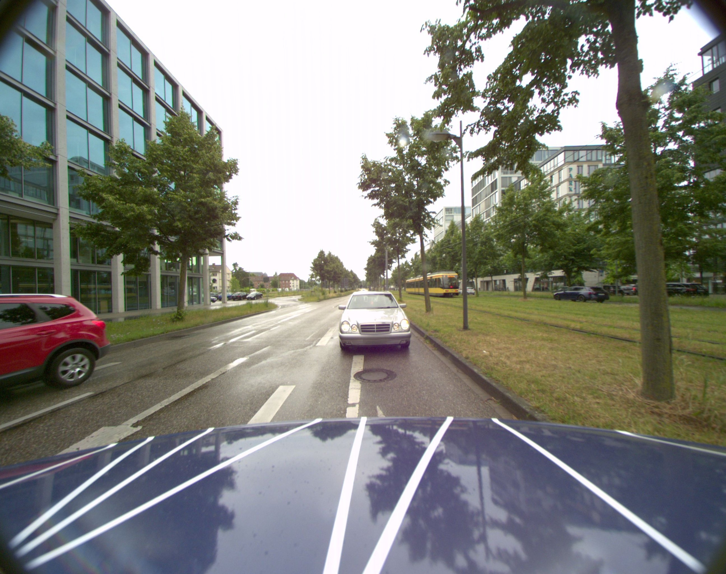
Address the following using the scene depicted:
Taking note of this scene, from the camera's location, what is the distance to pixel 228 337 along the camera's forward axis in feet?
31.8

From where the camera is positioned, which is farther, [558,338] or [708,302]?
[708,302]

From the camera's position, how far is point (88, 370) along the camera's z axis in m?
4.67

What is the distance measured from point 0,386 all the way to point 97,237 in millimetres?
11042

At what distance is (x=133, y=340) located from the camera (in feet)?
27.6

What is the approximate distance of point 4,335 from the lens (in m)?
4.18

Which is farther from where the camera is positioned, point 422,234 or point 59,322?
point 422,234

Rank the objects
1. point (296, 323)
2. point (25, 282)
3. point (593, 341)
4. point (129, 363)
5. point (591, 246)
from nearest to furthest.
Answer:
point (129, 363)
point (593, 341)
point (296, 323)
point (25, 282)
point (591, 246)

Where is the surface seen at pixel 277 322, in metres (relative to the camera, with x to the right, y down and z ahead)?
(-4.55, 1.69, 13.38)

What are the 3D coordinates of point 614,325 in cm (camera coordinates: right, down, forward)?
(888, 127, 905)

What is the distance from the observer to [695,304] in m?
17.2

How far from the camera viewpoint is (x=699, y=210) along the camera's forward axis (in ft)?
43.6

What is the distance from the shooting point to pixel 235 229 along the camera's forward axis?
49.3 feet

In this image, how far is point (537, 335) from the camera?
8.03 meters

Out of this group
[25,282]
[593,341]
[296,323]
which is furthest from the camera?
[25,282]

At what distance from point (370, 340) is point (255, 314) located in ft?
43.7

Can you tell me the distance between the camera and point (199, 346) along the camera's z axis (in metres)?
8.17

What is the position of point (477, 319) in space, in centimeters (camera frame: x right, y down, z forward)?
(518, 135, 1164)

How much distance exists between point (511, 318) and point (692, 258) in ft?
71.5

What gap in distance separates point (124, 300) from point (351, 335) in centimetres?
2483

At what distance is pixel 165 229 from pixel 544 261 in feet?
123

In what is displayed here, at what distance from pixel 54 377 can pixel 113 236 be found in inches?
420

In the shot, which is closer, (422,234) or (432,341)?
(432,341)
